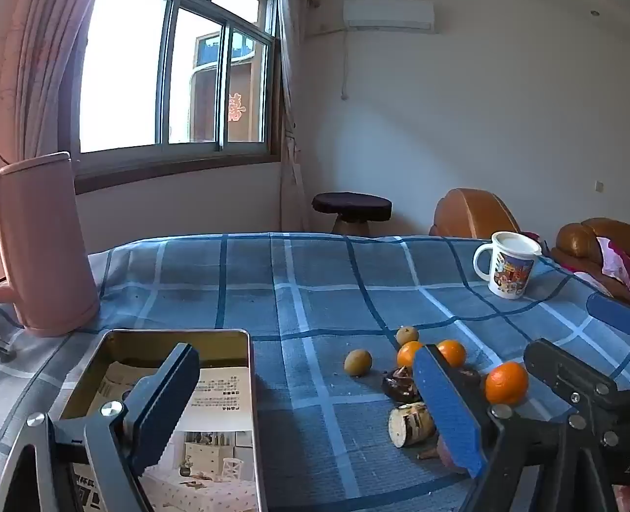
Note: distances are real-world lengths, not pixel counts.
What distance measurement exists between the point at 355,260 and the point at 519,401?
328 millimetres

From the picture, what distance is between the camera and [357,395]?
25.3 centimetres

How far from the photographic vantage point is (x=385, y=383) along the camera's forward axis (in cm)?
25.2

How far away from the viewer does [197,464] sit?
0.554ft

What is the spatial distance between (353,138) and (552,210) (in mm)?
1941

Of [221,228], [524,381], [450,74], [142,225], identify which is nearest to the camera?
[524,381]

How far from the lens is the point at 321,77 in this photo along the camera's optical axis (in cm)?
239.7

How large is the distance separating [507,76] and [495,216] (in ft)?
5.393

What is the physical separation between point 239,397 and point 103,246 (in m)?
1.136

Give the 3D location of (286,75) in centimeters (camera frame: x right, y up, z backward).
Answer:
(-22.0, 146.5, -211.1)

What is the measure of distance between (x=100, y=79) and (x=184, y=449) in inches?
55.37

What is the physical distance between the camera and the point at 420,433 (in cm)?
18.8

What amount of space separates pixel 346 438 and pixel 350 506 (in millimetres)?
62

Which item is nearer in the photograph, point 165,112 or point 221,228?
point 165,112

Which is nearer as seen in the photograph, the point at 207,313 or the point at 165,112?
the point at 207,313

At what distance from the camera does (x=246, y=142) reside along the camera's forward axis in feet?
6.857

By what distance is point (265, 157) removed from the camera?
2.228m

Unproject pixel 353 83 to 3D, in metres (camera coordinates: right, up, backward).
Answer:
(0.347, 1.523, -2.330)

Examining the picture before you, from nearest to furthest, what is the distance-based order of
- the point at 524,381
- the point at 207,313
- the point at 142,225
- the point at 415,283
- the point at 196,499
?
1. the point at 196,499
2. the point at 524,381
3. the point at 207,313
4. the point at 415,283
5. the point at 142,225

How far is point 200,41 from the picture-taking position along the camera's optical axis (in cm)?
139.8

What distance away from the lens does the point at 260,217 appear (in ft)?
7.624

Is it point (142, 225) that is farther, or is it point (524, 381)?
point (142, 225)

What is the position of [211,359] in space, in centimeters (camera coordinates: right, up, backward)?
(-10.3, -10.3, -27.5)
